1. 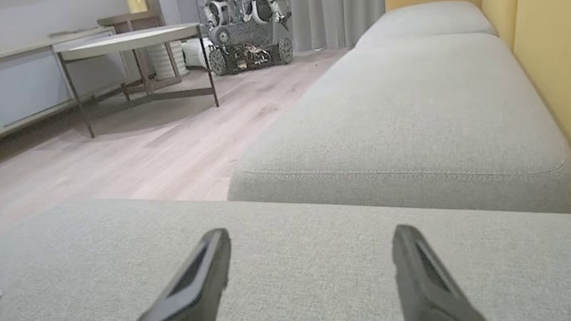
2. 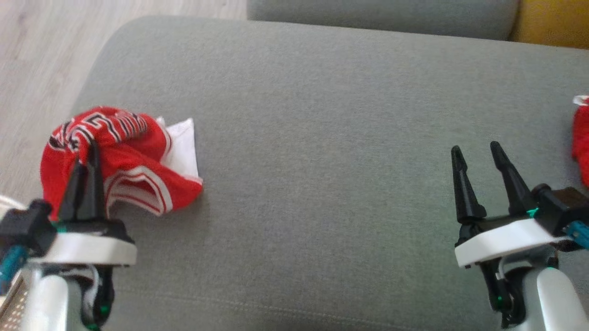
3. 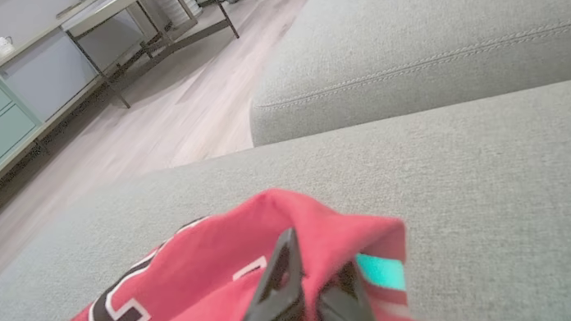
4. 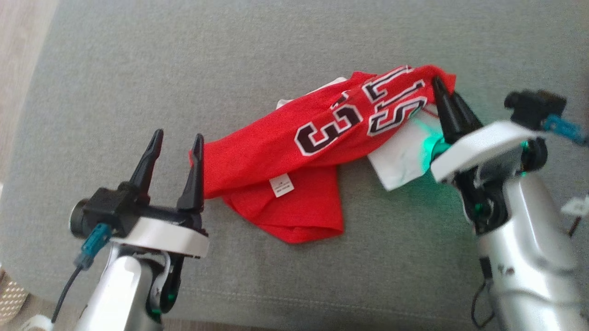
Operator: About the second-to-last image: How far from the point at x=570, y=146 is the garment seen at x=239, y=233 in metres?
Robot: 0.2 m
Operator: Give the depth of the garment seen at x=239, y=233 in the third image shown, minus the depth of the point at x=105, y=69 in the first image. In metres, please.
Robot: -2.7 m
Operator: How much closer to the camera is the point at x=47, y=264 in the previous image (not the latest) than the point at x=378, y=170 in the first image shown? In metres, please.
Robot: 0.2 m
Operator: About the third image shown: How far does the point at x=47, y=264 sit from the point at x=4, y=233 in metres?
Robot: 1.6 m
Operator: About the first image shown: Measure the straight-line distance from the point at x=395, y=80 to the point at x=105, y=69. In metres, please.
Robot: 2.4 m
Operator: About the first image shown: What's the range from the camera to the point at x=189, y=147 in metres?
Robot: 1.9 m
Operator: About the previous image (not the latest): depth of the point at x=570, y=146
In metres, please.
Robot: 0.2 m
